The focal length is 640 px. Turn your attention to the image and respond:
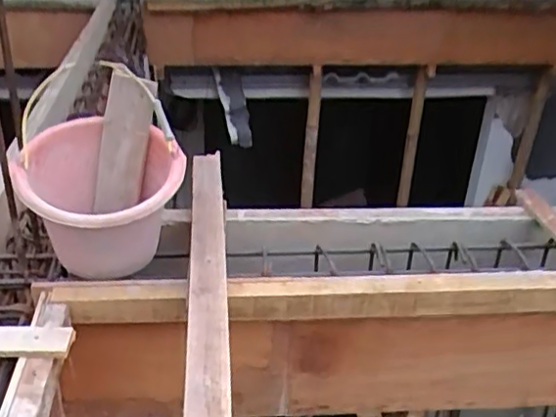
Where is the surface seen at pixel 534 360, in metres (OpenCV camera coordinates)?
(0.493, 0.292, 1.251)

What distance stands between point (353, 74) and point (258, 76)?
0.428m

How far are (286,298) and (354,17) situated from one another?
59.77 inches

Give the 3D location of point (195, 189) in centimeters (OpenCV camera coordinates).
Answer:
(-16.0, -3.7, 122.7)

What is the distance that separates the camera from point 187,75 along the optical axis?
96.08 inches

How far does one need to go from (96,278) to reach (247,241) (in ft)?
0.957

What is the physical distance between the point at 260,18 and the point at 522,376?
1391 mm

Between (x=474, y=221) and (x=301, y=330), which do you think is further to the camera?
(x=474, y=221)

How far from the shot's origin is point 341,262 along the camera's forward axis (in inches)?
48.05

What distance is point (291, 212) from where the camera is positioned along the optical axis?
127.1 cm

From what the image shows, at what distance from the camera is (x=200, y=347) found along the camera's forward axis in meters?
0.857

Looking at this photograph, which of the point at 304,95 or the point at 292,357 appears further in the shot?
the point at 304,95

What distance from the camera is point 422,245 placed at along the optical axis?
1.288m

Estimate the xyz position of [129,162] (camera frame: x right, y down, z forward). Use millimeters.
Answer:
(-248, -78, 1057)

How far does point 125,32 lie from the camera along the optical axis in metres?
2.178

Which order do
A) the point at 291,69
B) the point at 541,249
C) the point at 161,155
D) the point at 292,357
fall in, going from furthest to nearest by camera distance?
the point at 291,69, the point at 541,249, the point at 292,357, the point at 161,155

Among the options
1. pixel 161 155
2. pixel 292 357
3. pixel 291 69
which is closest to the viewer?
pixel 161 155

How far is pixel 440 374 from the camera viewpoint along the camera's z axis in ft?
4.097

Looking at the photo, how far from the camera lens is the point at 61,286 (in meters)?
1.017

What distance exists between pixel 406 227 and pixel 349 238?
121 millimetres

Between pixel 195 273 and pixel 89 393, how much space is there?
0.347 meters

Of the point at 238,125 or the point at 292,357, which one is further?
the point at 238,125

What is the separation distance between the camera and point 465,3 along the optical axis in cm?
262.8
